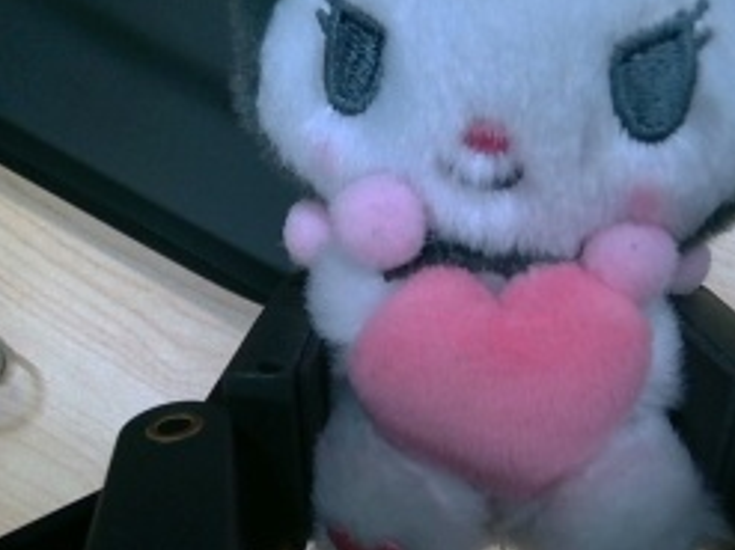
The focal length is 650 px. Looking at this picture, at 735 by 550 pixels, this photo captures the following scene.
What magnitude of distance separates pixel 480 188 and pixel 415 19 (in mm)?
18

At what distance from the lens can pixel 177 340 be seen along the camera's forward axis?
9.02 inches

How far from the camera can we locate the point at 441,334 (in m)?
0.07

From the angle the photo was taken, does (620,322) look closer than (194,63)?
Yes

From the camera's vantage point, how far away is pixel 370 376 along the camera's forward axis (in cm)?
7.3

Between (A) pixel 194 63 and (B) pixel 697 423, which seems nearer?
(B) pixel 697 423

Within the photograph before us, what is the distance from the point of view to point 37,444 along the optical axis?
0.23 metres

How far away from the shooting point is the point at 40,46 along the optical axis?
24.2 centimetres

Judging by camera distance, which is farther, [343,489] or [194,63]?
[194,63]

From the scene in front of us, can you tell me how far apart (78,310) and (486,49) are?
209 millimetres

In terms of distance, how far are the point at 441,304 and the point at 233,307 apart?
167mm

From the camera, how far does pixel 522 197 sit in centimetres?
6.7

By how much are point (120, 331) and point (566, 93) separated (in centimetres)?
20.4

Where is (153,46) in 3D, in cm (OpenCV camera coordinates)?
(-7.4, -8.0, 23.5)

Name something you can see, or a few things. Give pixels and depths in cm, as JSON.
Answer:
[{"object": "plush toy", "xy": [504, 236], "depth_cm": 6.9}]

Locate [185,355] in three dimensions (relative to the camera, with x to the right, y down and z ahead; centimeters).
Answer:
(-6.1, 2.8, 22.8)

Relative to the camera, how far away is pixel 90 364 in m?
0.23

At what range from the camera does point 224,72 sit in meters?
0.23
